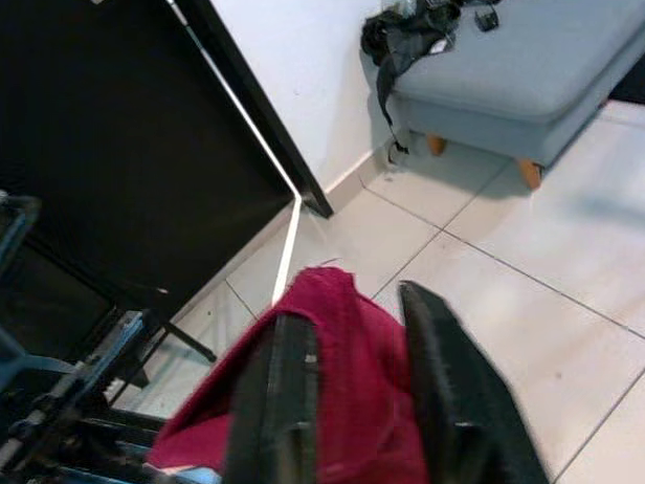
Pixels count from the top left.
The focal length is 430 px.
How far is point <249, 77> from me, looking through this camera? 102.1 centimetres
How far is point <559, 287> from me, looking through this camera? 93.7 centimetres
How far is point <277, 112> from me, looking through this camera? 113.0 centimetres
